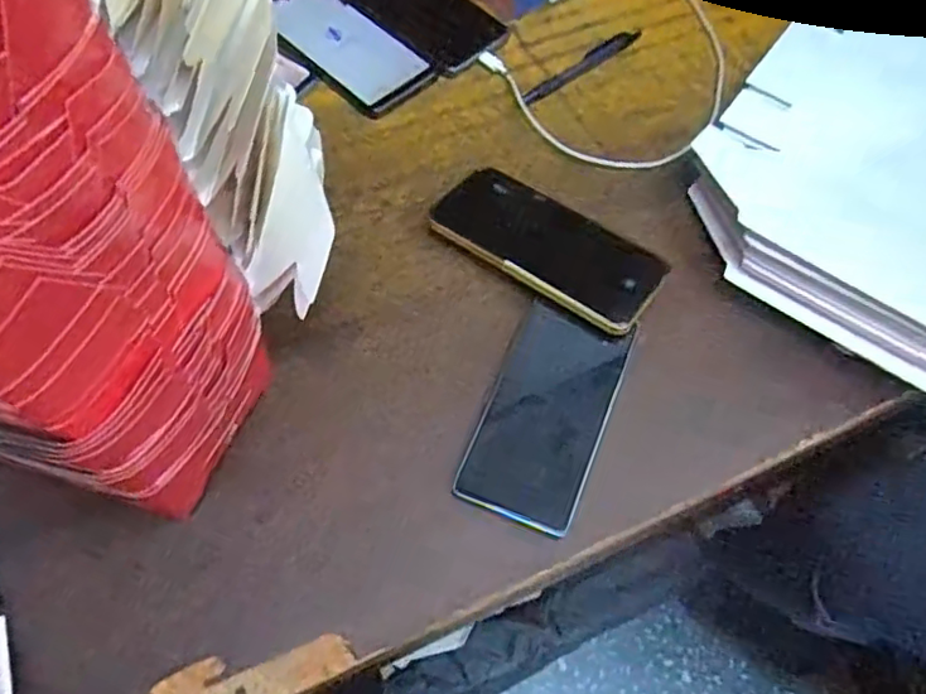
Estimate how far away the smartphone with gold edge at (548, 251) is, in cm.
51.8
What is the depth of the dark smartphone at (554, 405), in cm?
46.1
